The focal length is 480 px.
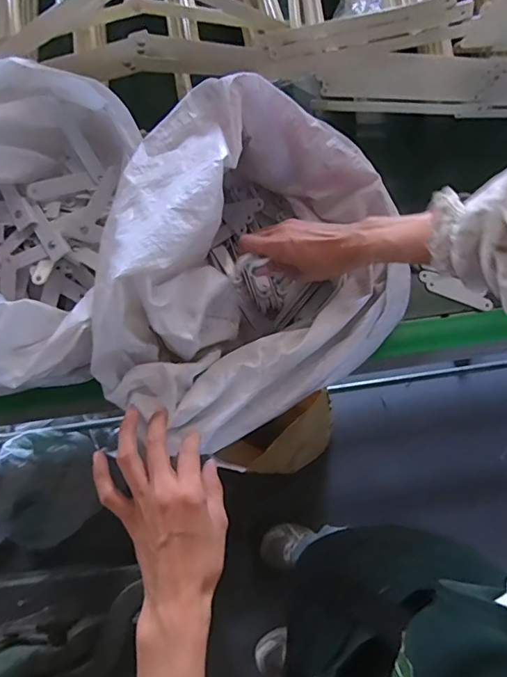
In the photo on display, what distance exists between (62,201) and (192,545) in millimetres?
404

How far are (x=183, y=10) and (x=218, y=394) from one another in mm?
463

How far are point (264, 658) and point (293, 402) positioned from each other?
3.139ft

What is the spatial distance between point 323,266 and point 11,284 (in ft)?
1.152

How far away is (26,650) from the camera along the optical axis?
1.025 meters

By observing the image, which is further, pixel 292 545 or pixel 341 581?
pixel 292 545

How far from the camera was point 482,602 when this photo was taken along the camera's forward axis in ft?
0.765

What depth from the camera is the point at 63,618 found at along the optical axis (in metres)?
1.086

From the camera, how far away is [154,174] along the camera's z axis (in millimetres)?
473

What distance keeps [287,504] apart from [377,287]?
36.87 inches

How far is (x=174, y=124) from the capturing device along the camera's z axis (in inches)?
20.64

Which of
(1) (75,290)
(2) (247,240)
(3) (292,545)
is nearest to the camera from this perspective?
(2) (247,240)

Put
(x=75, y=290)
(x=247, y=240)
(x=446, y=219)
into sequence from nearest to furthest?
(x=446, y=219)
(x=247, y=240)
(x=75, y=290)

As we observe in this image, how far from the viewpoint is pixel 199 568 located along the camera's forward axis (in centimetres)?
36.2

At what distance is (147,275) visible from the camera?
420 mm

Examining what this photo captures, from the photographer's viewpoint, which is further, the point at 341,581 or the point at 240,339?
the point at 240,339

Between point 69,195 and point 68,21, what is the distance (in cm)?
18.9

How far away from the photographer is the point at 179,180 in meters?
0.460

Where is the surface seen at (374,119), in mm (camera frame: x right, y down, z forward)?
(192, -348, 745)

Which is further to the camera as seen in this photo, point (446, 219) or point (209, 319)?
point (209, 319)

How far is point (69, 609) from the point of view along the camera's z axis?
3.524 feet

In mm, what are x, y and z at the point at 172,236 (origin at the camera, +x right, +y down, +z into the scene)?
(-73, -93, 431)

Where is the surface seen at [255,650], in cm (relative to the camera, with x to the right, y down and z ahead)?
(0.6, 75.3, 118.3)
